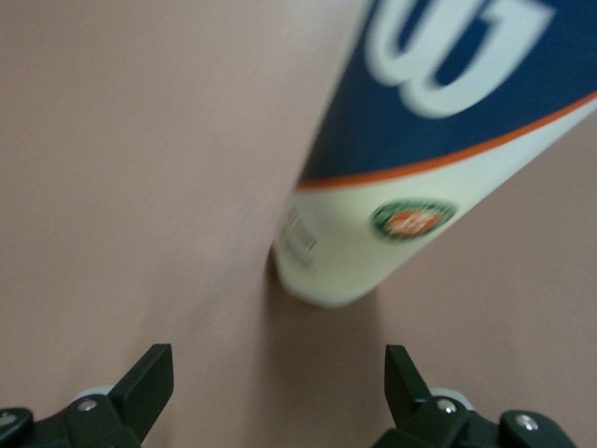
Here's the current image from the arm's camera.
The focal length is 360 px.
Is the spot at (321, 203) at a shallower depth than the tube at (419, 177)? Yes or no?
no

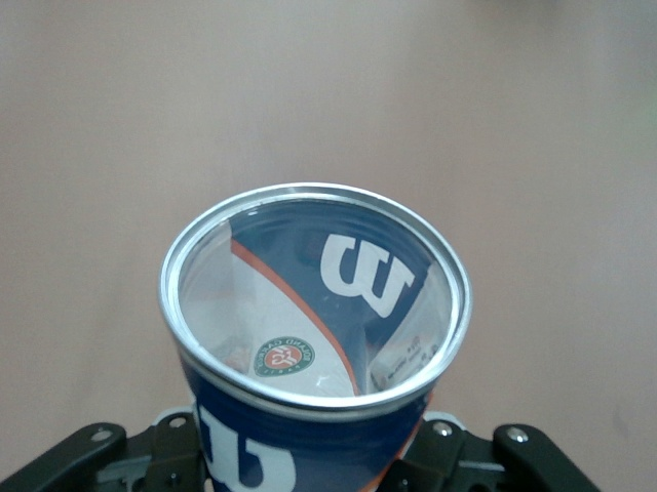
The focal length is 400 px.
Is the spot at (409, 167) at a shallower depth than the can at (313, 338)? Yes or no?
no

